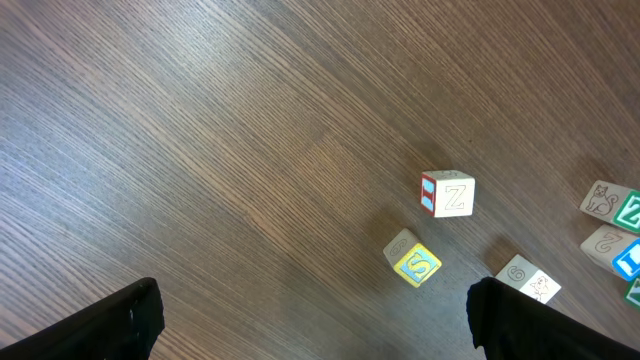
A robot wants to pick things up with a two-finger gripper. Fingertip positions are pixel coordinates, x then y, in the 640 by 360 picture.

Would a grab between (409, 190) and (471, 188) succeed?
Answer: Yes

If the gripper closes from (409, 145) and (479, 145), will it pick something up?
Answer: No

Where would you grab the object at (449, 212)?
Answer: [[406, 158], [468, 221]]

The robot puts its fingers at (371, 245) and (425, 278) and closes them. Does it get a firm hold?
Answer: Yes

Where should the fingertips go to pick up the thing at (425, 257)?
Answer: [[395, 210], [419, 290]]

